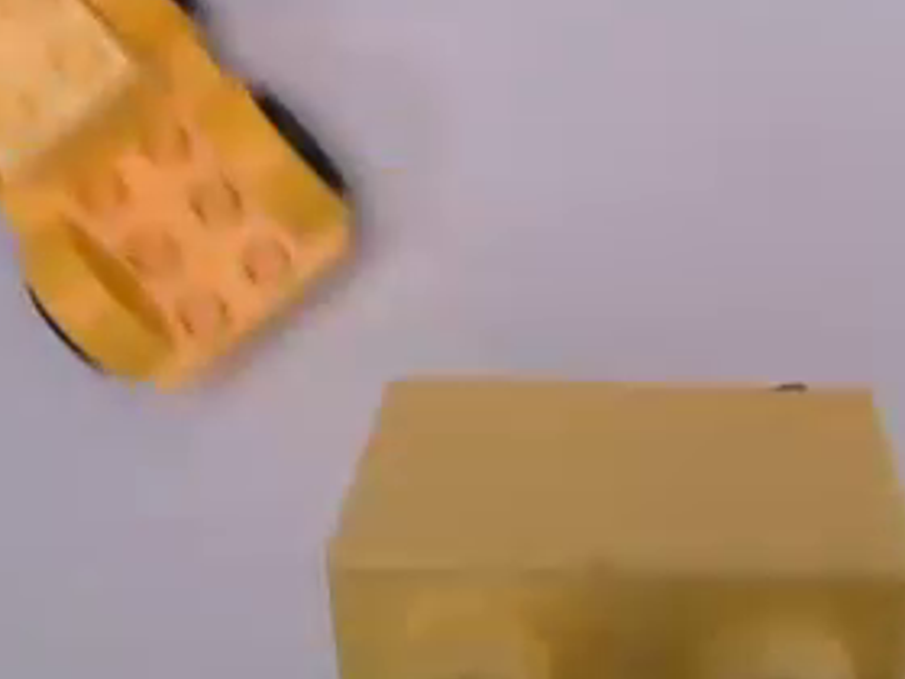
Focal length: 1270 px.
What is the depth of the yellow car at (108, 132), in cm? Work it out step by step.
Physical size ≈ 4.9 cm
Endpoints: (6, 218), (205, 53)
Size in the image = √((205 - 6)² + (218 - 53)²) = 259 px
Depth = focal length × physical size / size in the image = 1270 × 4.9 / 259 = 24.0 cm
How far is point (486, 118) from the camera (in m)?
0.27
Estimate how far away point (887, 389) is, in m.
0.28
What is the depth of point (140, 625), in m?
0.27
